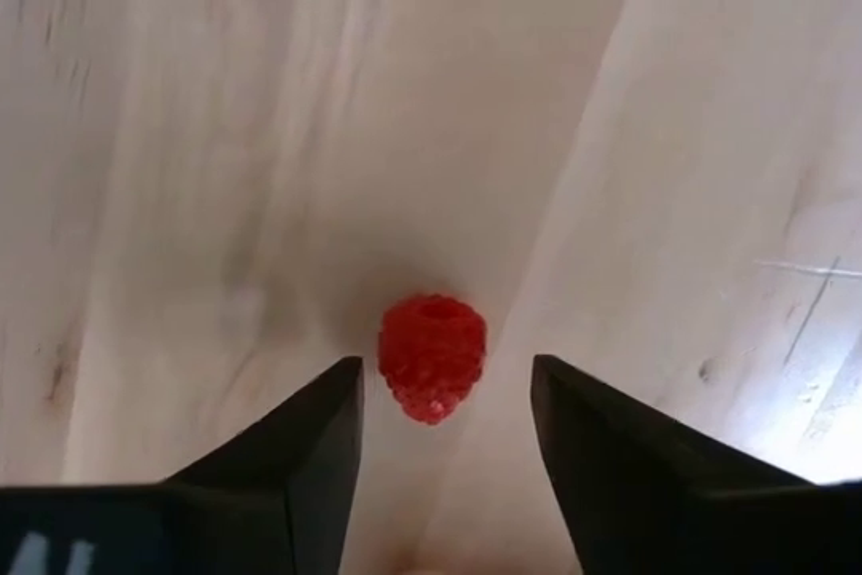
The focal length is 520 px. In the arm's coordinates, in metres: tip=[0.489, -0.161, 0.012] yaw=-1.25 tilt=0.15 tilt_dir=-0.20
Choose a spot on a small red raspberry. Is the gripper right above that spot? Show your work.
Small red raspberry: at (430, 355)
Going straight down, the gripper lands at: (456, 376)
Gap right in the image ~ -0.006 m
Gap up in the image ~ 0.004 m
Image right, in the arm's axes = (cos(yaw), sin(yaw)) = (cos(-1.25), sin(-1.25)) = (0.315, -0.949)
Image up, in the arm's axes = (-sin(yaw), cos(yaw)) = (0.949, 0.315)
Move = gap right * image right + gap up * image up = -0.006 * (0.315, -0.949) + 0.004 * (0.949, 0.315) = (0.002, 0.007) m
Target = tip + move = (0.489, -0.161) + (0.002, 0.007) = (0.491, -0.154) m
Distance to move = sqrt(0.002**2 + 0.007**2) = 0.007 m
Lined up (within 0.02 m)? 0.007 < 0.02, so yes
